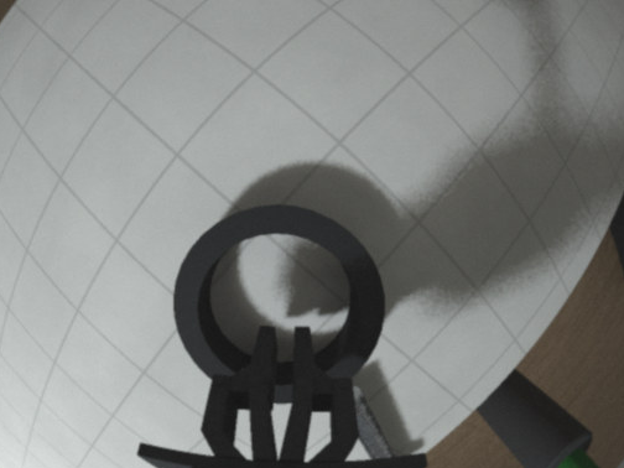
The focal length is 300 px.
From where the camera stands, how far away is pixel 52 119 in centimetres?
13.4

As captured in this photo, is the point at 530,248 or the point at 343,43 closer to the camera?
the point at 343,43

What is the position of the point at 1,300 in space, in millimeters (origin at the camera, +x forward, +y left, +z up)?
(142, 243, -45)

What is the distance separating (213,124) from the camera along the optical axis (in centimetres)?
14.4

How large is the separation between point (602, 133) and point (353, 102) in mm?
225

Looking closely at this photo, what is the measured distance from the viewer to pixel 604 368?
3.329 ft

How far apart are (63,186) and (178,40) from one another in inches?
4.35

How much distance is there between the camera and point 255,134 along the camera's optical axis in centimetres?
14.6

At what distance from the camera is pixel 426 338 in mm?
166

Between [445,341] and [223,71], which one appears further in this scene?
[445,341]

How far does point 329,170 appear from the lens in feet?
0.50

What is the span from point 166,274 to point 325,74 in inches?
5.38

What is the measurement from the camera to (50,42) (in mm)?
126

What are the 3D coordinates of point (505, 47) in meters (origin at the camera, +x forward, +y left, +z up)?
(0.149, -0.131, 0.130)

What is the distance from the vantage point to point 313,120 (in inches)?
5.82

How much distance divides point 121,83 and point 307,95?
10.9 cm
